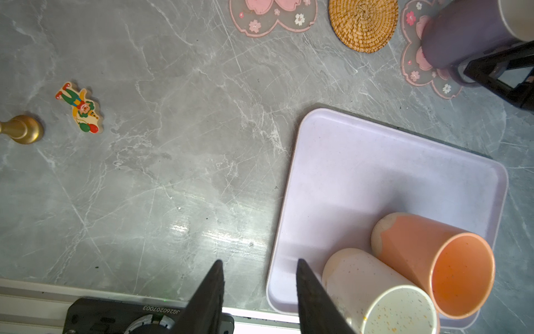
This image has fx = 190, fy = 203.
(1) What left/right and up/down correction puts the pink flower coaster @ (416, 75) dead ahead of the jaws? Report lengths in mm. A rough figure will do.
Solution: It needs 241 millimeters to the right and 72 millimeters up.
(2) What distance is the lavender cup @ (462, 38) from the robot's fingertips? Report lengths in mm. A rough figure will do.
Solution: I'd put it at 357 millimeters.
(3) In gripper-forward terms, how far away is the pink flower coaster @ (416, 75) from the tips? Report lengths in mm. A rough figure will do.
Solution: 254 millimeters ahead.
